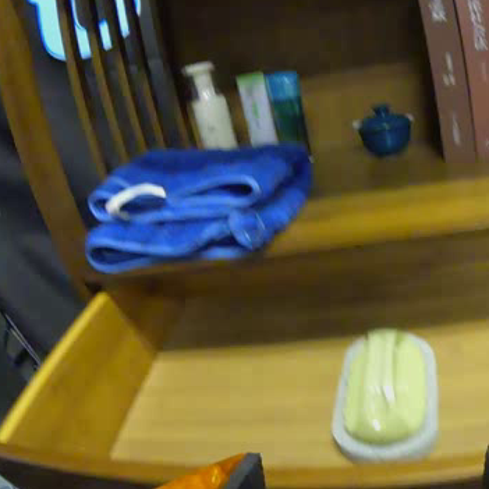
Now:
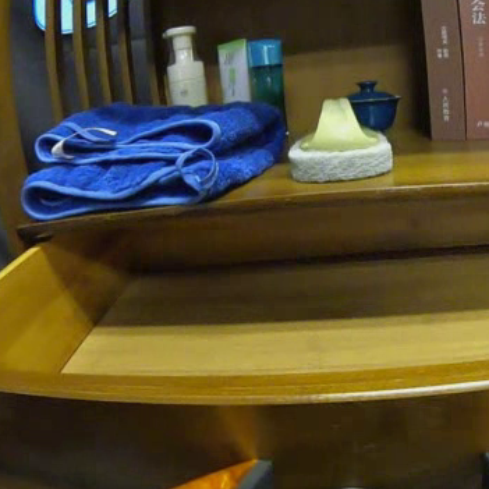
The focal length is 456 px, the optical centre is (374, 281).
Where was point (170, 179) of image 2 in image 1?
[223, 236]
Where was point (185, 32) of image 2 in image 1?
[204, 70]
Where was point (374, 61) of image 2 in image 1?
[385, 79]
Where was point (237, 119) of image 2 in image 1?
[270, 170]
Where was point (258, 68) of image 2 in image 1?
[278, 102]
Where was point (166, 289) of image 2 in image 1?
[220, 312]
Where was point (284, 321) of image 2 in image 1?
[330, 339]
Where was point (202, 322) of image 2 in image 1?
[259, 343]
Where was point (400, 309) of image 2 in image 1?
[428, 323]
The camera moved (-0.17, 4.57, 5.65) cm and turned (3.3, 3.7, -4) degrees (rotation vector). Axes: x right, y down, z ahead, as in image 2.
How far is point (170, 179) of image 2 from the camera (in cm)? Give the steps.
Same point in image 1: (223, 236)
Lens distortion: too large to triangulate
Estimated depth ≈ 27.1 cm
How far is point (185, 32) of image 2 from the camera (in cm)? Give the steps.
Same point in image 1: (204, 70)
Lens distortion: too large to triangulate
Estimated depth ≈ 41.6 cm
